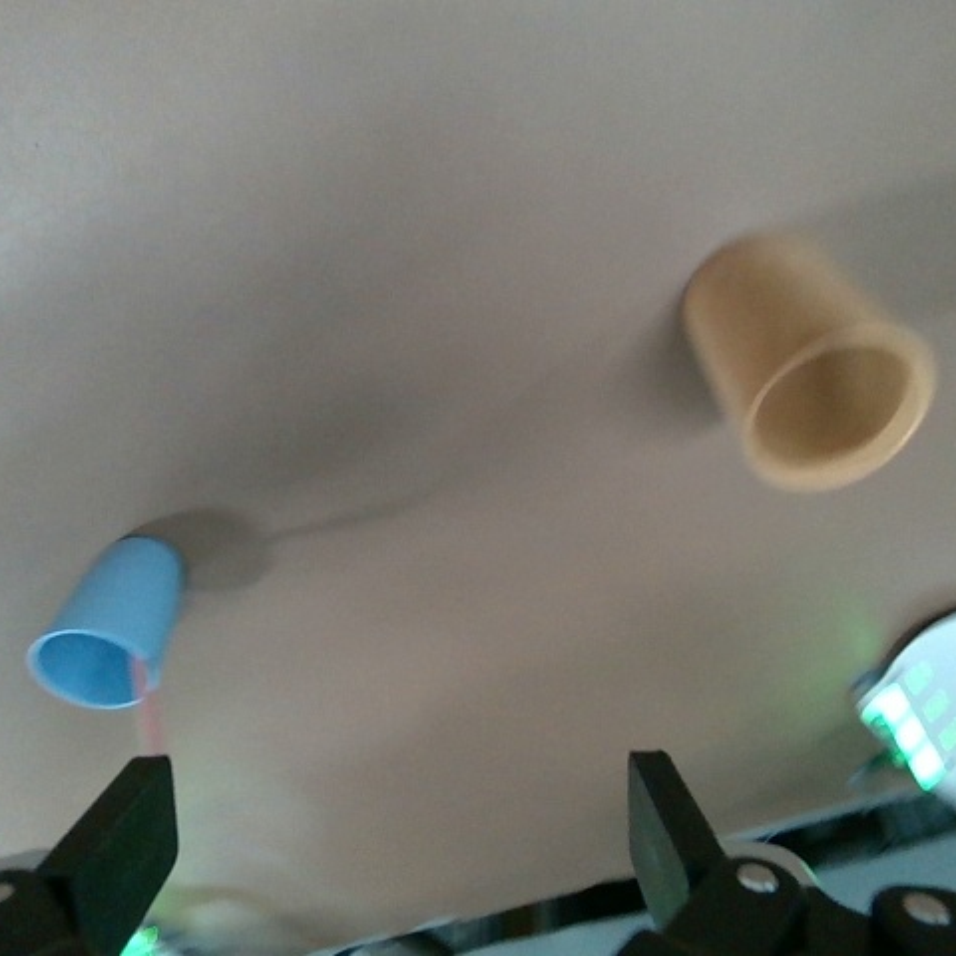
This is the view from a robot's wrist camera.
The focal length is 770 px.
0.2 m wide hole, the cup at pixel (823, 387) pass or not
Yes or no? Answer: Yes
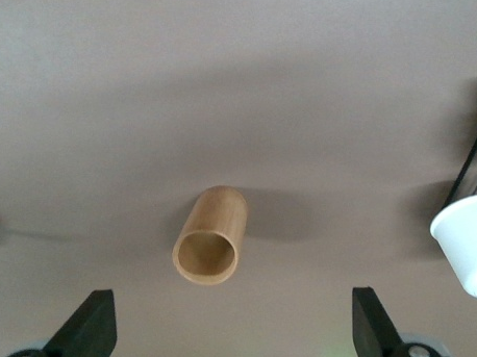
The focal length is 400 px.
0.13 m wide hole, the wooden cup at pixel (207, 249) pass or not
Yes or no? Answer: Yes
